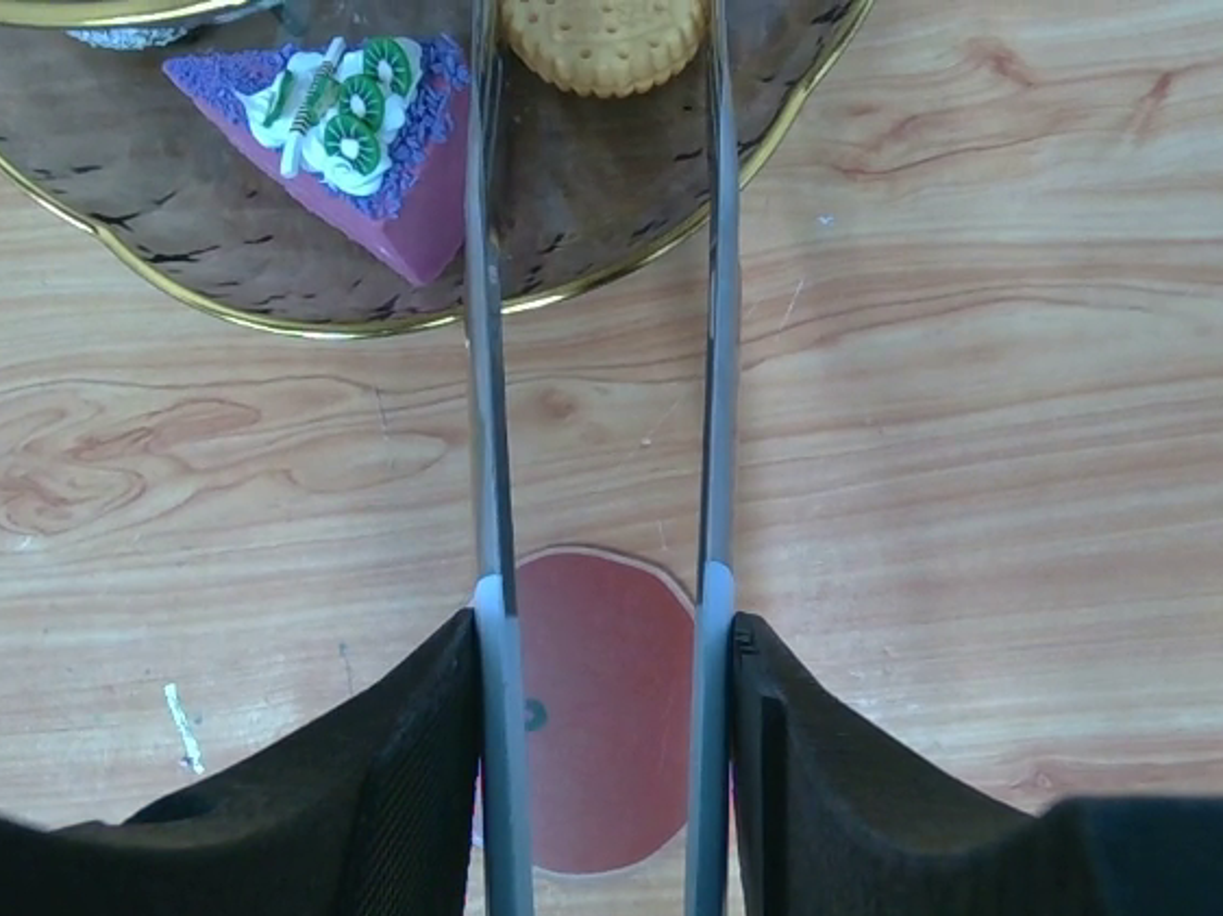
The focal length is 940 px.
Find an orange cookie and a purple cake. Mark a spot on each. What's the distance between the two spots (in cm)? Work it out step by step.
Orange cookie: pixel (603, 48), depth ≈ 21.5 cm
Purple cake: pixel (342, 118), depth ≈ 19.7 cm
Difference across the image ≈ 5.9 cm
Depth difference = 21.5 − 19.7 = 1.8 cm
Straight-line distance = √(difference across the image² + depth difference²) = √(5.9² + 1.8²) = 6.2 cm
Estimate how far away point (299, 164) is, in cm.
20.0
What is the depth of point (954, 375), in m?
0.237
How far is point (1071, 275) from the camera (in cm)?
23.4
